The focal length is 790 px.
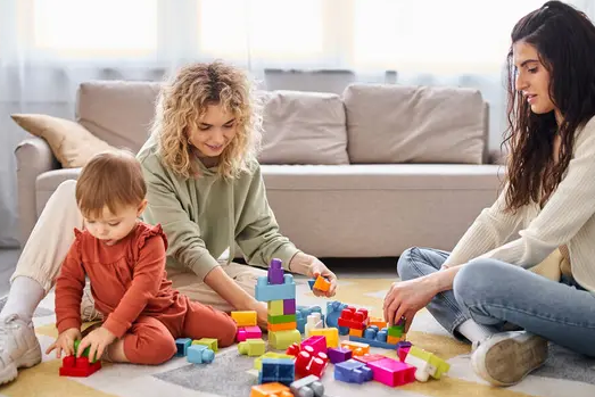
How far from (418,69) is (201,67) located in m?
2.29

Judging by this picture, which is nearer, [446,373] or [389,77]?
[446,373]

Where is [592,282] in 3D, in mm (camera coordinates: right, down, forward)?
(656, 187, 1761)

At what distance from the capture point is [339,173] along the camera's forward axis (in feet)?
10.5

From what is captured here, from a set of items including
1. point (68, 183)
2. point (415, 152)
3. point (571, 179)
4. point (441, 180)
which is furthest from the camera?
point (415, 152)

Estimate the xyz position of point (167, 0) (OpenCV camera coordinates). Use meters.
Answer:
(-0.67, -1.02, 4.05)

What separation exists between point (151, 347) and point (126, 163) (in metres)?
0.42

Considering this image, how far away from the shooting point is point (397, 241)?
3215 mm

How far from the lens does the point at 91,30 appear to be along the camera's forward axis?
4.05 metres

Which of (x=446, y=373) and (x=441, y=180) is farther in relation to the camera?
(x=441, y=180)

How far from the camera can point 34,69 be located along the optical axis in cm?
401

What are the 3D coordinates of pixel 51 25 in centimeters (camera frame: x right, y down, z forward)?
(-126, -89, 402)

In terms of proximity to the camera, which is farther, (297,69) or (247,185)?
(297,69)

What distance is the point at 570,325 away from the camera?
5.66 ft

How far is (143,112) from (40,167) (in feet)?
2.26

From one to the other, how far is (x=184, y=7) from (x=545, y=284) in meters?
2.83

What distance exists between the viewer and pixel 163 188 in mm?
2100

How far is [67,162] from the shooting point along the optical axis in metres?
3.25

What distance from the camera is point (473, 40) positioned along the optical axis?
4219 mm

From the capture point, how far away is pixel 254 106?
2.20 m

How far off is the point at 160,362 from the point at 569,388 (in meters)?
0.90

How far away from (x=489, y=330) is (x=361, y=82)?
2558 mm

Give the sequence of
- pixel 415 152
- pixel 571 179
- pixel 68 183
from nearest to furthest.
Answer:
pixel 571 179
pixel 68 183
pixel 415 152
